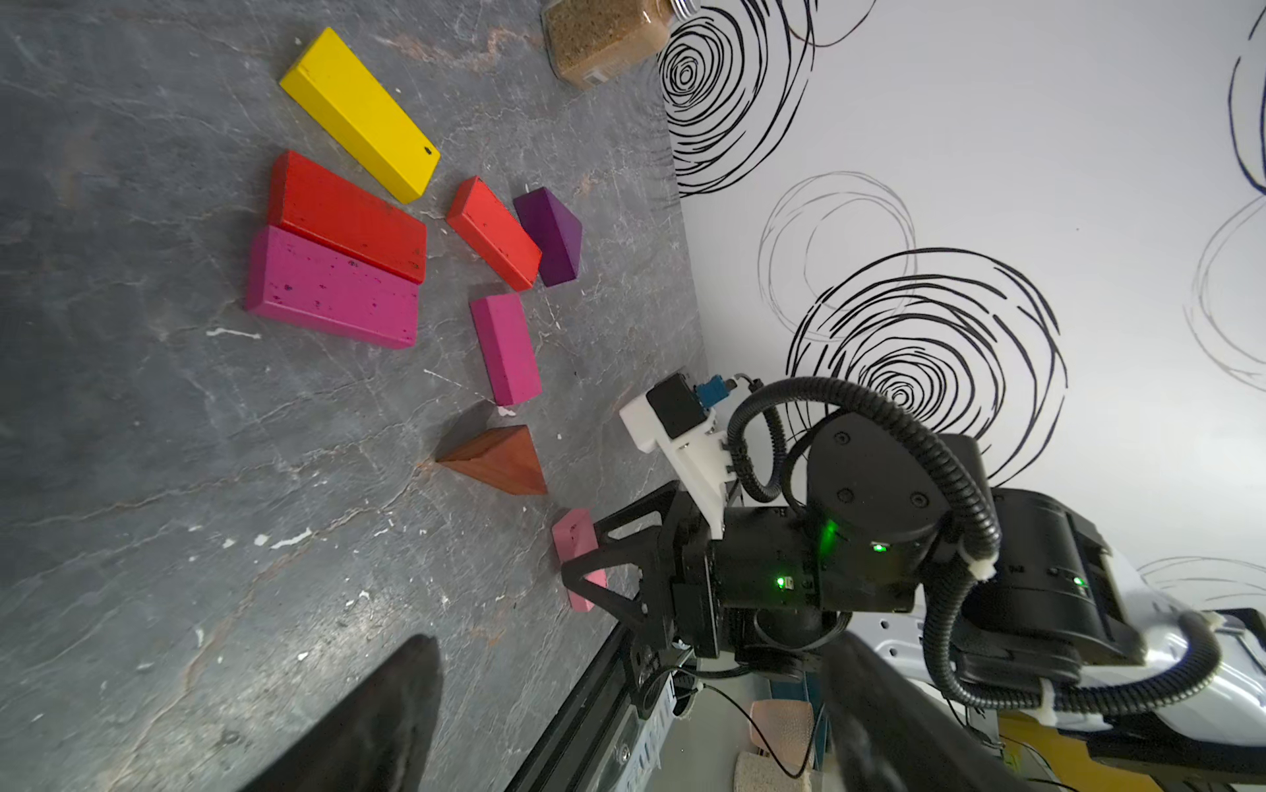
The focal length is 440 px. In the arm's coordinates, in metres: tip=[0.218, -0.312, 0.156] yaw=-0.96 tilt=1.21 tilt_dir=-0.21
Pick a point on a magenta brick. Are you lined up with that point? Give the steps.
Magenta brick: at (310, 287)
Spot straight below the gripper: (272, 593)
Gap right in the picture: about -0.010 m (measured parallel to the ground, though from here the point appears right of the landing spot)
Gap up in the picture: about 0.106 m
Picture right, in the arm's axes = (cos(yaw), sin(yaw)) = (cos(-0.96), sin(-0.96)) = (0.574, -0.819)
Picture up, in the arm's axes = (-sin(yaw), cos(yaw)) = (0.819, 0.574)
Move = gap right * picture right + gap up * picture up = -0.010 * (0.574, -0.819) + 0.106 * (0.819, 0.574) = (0.081, 0.069) m
Goal = tip + move = (0.218, -0.312) + (0.081, 0.069) = (0.299, -0.243) m
Distance to move = sqrt(0.081^2 + 0.069^2) = 0.106 m
Lined up (within 0.02 m)? 0.106 >= 0.02, so no
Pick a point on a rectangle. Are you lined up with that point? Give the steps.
Rectangle: at (327, 80)
Spot straight below the gripper: (272, 593)
Gap right in the picture: about -0.015 m (measured parallel to the ground, though from here the point appears right of the landing spot)
Gap up in the picture: about 0.190 m
Picture right, in the arm's axes = (cos(yaw), sin(yaw)) = (cos(-0.96), sin(-0.96)) = (0.574, -0.819)
Picture up, in the arm's axes = (-sin(yaw), cos(yaw)) = (0.819, 0.574)
Move = gap right * picture right + gap up * picture up = -0.015 * (0.574, -0.819) + 0.190 * (0.819, 0.574) = (0.147, 0.121) m
Goal = tip + move = (0.218, -0.312) + (0.147, 0.121) = (0.365, -0.191) m
Distance to move = sqrt(0.147^2 + 0.121^2) = 0.190 m
Lined up (within 0.02 m)? 0.190 >= 0.02, so no
